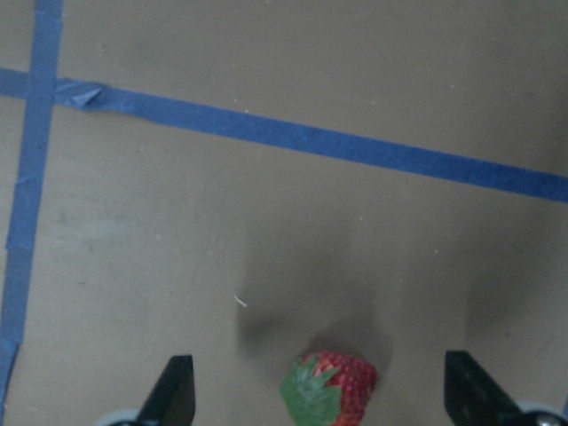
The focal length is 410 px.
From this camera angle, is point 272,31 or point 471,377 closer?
point 471,377

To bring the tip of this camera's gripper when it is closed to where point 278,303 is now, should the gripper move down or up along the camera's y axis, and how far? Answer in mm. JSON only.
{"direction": "up", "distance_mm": 21}

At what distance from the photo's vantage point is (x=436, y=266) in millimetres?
167

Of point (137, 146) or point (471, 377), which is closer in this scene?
point (471, 377)

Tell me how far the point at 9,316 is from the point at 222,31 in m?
0.140

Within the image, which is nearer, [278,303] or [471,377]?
[471,377]

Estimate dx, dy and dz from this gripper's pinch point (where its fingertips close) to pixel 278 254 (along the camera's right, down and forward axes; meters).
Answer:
(-0.015, -0.042, 0.004)

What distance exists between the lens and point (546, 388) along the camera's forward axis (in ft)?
0.578

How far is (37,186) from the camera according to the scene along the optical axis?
0.518 ft

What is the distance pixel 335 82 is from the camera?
6.10 inches

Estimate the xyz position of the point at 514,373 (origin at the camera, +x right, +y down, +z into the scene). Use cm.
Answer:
(9.8, 6.8, 17.5)

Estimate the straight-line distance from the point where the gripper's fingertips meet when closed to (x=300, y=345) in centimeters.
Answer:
1.2

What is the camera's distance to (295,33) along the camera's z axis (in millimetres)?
152

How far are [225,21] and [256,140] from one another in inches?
1.74

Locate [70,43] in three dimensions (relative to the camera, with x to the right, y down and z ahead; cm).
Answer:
(-7.9, -6.3, 15.0)

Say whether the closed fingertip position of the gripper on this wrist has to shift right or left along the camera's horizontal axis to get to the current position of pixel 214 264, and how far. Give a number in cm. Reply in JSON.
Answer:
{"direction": "left", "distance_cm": 4.0}

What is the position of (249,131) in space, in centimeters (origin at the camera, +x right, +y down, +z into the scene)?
(-1.3, -3.1, 15.7)

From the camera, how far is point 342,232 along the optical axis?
0.164 meters

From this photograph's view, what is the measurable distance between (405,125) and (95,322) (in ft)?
0.477

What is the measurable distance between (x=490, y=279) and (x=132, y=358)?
150mm

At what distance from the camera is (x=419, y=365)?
173 mm

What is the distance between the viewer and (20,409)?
6.73 inches

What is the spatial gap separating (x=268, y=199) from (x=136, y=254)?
5.7cm

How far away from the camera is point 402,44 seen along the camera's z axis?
15.3 centimetres

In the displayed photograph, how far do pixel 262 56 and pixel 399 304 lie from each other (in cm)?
11.2
